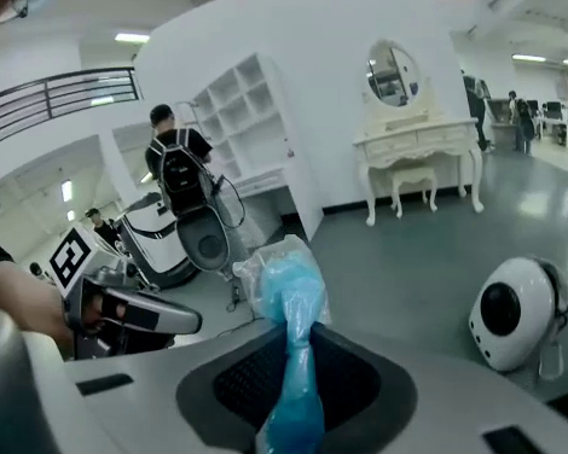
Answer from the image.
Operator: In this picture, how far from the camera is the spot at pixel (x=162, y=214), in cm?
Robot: 184.0 centimetres
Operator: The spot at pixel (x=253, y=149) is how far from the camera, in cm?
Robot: 199.7 centimetres
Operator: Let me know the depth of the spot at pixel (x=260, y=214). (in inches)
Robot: 81.7 inches
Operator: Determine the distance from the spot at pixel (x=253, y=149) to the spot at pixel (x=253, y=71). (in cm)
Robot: 81.6 centimetres
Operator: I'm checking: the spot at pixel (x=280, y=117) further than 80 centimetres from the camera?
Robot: yes
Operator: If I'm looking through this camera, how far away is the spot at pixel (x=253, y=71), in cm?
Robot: 152.3 centimetres
